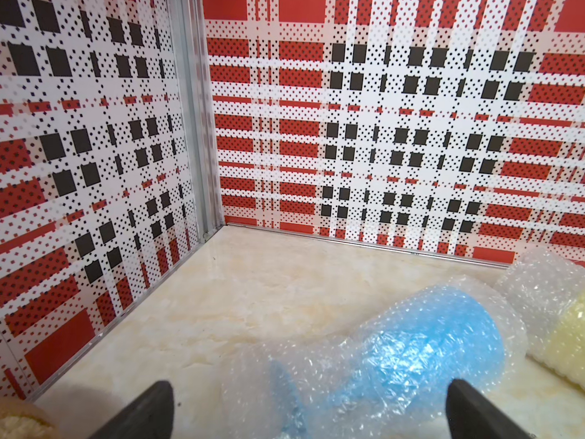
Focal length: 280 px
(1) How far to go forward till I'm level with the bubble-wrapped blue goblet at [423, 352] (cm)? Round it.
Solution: roughly 8 cm
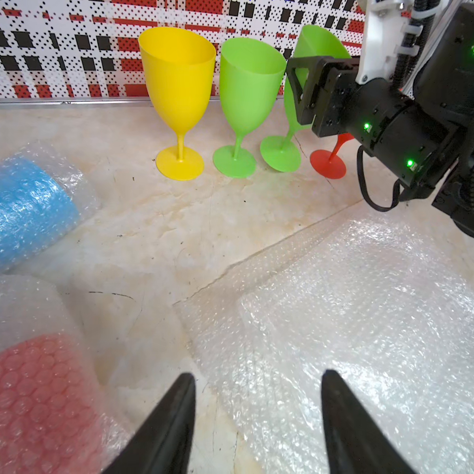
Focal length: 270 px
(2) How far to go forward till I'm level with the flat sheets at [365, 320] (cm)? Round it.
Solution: roughly 20 cm
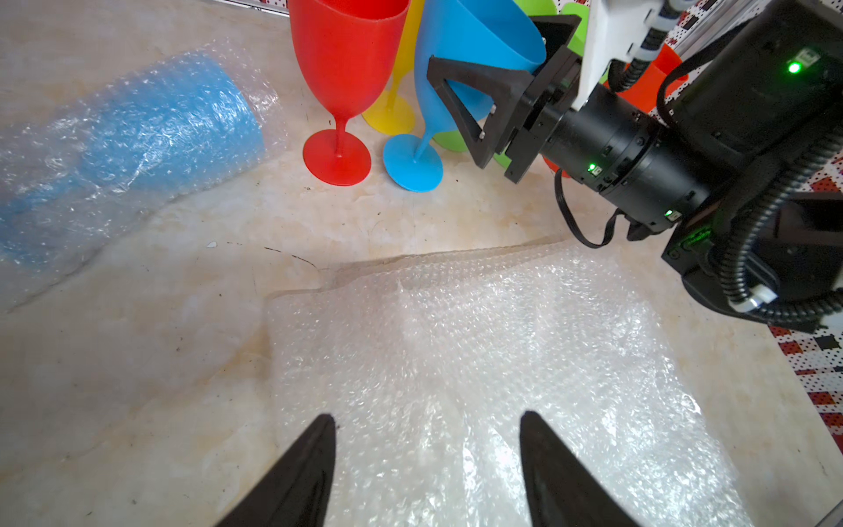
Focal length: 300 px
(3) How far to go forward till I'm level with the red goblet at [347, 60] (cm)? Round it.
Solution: roughly 18 cm
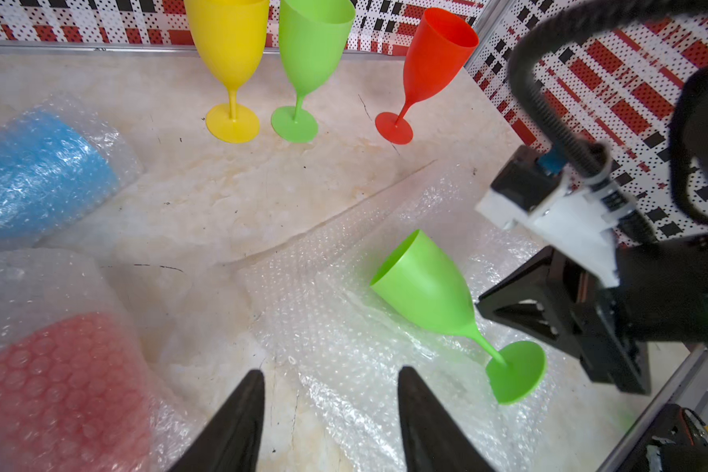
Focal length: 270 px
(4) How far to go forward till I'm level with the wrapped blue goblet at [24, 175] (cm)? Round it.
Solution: roughly 15 cm
